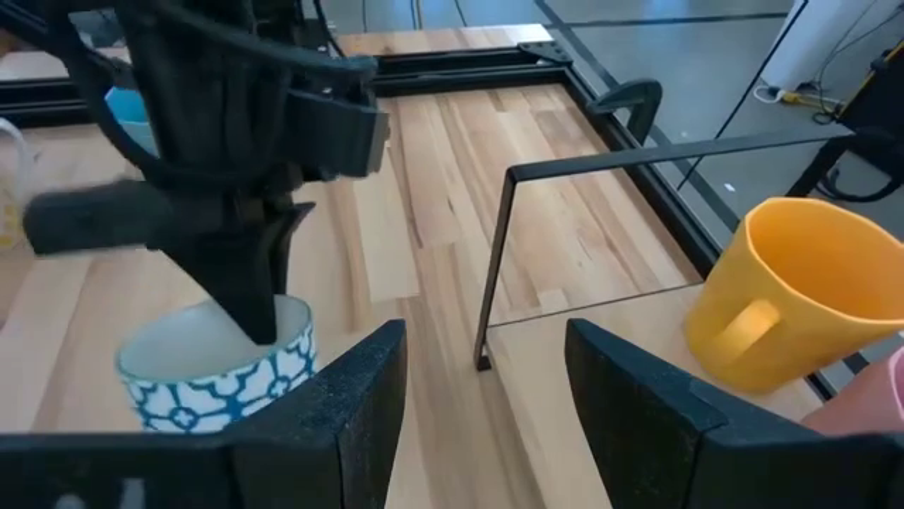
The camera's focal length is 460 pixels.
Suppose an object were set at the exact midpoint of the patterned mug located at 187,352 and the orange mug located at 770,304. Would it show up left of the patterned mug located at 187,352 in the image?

No.

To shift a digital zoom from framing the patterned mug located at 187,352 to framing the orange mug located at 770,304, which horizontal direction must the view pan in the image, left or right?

Right.

